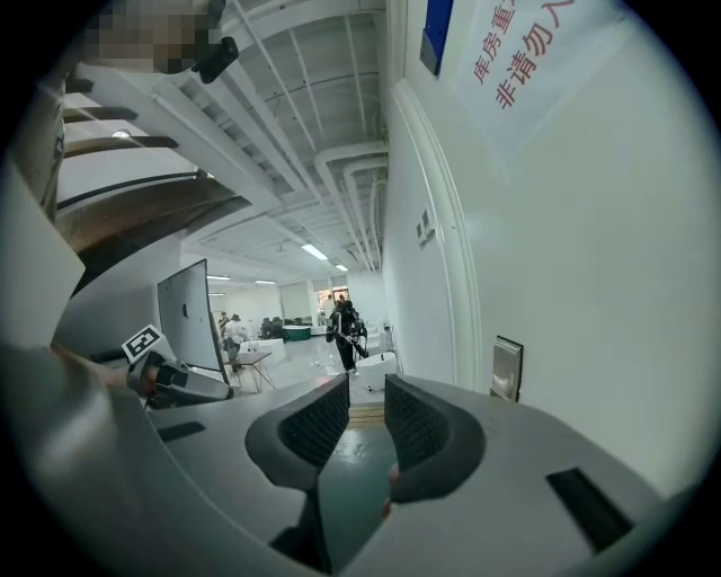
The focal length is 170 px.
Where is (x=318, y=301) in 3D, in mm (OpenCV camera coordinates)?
(-1285, 312, 4565)

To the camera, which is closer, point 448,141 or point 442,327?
point 448,141

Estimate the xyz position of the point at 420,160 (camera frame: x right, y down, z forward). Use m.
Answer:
(0.169, -0.393, 0.429)

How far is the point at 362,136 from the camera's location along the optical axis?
116.2 centimetres

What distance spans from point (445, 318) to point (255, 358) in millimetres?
3225

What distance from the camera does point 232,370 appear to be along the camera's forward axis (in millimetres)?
2922

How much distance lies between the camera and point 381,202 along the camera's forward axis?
6.427 feet

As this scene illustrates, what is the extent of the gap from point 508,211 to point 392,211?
4.257 ft

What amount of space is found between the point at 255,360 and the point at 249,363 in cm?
20.6

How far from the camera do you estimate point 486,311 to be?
0.305 meters

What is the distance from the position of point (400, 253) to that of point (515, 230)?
1185 mm

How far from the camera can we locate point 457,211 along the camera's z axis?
0.346m

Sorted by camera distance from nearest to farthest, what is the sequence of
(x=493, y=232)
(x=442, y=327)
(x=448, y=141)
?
1. (x=493, y=232)
2. (x=448, y=141)
3. (x=442, y=327)

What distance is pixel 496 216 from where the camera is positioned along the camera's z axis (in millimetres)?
230

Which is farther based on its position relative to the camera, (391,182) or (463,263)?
(391,182)

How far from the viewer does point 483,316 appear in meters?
0.316

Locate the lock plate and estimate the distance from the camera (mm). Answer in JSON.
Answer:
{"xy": [505, 369], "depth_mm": 239}

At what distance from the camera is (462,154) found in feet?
0.872
